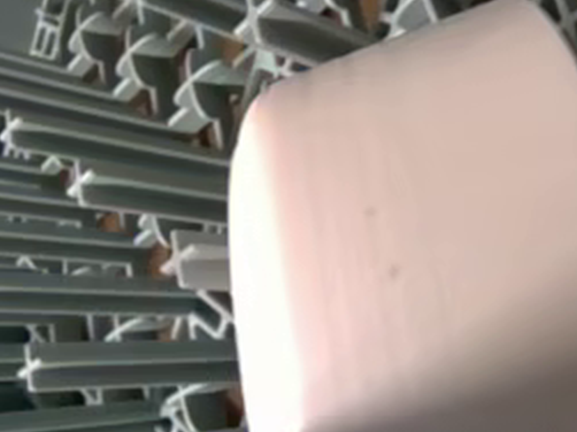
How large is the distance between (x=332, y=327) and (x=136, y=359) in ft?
0.491

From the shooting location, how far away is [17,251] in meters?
0.322

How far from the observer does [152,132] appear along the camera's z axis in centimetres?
32.7

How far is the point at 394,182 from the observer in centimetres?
9.6

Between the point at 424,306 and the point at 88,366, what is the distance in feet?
0.520

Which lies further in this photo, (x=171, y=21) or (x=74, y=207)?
(x=74, y=207)

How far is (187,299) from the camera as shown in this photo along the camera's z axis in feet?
0.996

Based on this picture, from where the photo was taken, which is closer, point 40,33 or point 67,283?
point 67,283

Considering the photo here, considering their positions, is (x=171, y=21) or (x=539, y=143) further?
(x=171, y=21)

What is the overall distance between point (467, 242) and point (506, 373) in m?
0.016

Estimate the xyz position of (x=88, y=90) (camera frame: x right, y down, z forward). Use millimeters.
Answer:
(-87, -56, 371)

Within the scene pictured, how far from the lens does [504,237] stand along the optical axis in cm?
8.7

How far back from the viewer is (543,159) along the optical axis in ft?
0.289

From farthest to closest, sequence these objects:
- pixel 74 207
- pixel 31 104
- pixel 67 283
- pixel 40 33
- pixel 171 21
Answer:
pixel 40 33 > pixel 74 207 > pixel 171 21 > pixel 31 104 > pixel 67 283

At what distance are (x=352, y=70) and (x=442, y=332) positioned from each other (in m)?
0.044

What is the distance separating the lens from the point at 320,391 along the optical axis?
0.301ft

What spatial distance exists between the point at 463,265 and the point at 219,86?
234 mm

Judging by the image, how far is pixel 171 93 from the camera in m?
0.345

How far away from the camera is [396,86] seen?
0.342 ft

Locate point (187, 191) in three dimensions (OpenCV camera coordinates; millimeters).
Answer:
(-27, -7, 223)

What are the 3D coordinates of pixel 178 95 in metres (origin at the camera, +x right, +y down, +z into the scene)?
(-0.041, -0.047, 0.313)

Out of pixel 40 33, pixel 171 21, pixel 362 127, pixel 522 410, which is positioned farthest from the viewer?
pixel 40 33

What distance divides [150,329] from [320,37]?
19.4 cm
